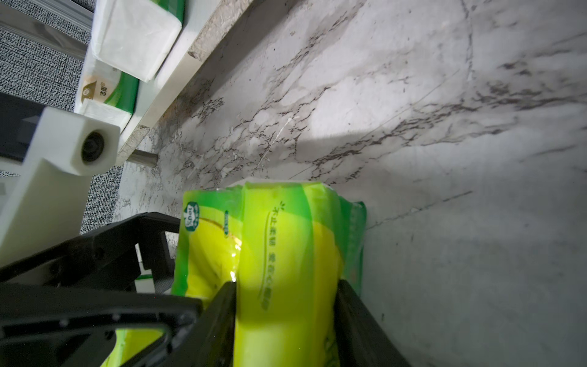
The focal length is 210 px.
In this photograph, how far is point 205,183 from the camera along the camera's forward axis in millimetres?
252

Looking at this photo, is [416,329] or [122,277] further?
[122,277]

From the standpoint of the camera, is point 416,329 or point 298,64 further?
point 298,64

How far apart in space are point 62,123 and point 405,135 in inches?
6.84

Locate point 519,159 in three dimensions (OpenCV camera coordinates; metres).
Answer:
(0.093, -0.007, 0.081)

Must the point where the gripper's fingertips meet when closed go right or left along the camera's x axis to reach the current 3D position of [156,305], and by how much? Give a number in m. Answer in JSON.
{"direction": "left", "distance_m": 0.057}

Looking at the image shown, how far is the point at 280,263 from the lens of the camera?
0.245 ft

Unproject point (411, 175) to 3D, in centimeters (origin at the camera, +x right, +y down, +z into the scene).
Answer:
(6.5, -0.2, 10.6)

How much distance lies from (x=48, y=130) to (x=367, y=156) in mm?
165

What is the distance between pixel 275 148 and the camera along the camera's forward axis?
0.178 meters

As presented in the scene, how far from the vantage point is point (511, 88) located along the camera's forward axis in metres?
0.086

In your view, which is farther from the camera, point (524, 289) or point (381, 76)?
point (381, 76)

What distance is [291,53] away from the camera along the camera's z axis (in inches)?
7.19

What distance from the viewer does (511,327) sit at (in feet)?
0.250

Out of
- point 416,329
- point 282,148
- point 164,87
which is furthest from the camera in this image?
point 164,87

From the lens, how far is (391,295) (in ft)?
0.338

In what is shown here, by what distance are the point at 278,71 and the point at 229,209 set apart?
0.482 feet

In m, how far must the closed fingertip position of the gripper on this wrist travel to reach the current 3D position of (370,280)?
0.048

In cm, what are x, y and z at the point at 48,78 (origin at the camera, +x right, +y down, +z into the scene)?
(-67.3, -26.4, 58.1)

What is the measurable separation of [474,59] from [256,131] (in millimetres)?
157

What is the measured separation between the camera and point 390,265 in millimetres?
105

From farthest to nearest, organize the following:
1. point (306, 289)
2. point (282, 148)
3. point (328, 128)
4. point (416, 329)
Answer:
1. point (282, 148)
2. point (328, 128)
3. point (416, 329)
4. point (306, 289)

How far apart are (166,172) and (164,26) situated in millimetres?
228

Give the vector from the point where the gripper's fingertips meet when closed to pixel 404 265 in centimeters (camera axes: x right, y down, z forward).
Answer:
(5.8, -1.0, 0.6)

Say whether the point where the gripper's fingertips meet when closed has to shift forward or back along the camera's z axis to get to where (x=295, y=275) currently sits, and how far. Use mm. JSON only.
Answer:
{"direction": "back", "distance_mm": 22}

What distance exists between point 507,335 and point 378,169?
0.254 ft

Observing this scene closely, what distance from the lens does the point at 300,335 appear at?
70 millimetres
